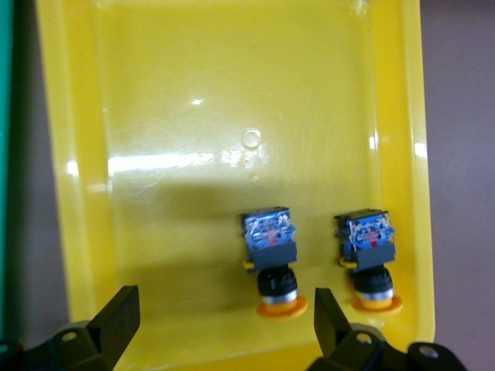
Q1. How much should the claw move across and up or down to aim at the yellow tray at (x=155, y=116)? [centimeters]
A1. left by 5.9 and up by 10.5

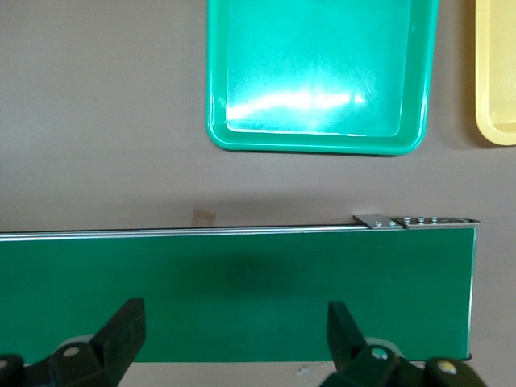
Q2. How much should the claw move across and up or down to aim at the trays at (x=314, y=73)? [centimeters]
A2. right by 7.8 and up by 17.9

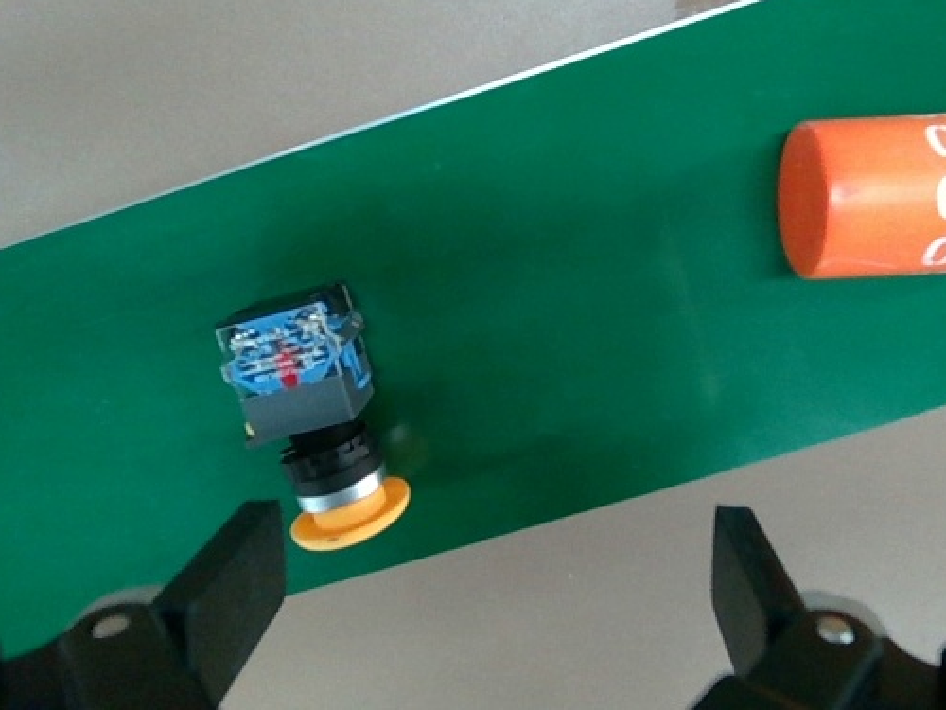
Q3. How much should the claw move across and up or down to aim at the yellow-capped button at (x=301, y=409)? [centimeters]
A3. left by 6.4 and up by 0.8

